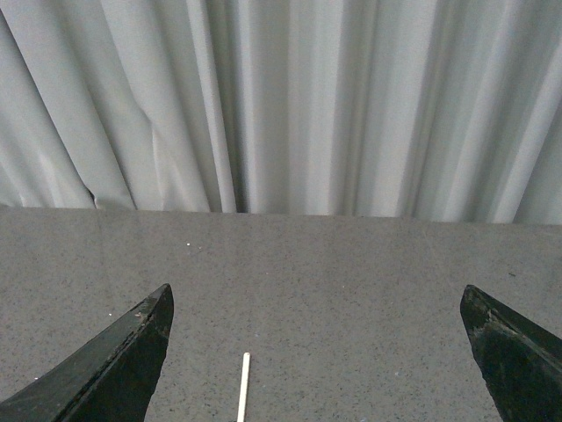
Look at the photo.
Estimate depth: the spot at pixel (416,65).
54.2 centimetres.
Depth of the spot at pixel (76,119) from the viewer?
59.1 centimetres.
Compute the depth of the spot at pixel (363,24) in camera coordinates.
54.2 centimetres.
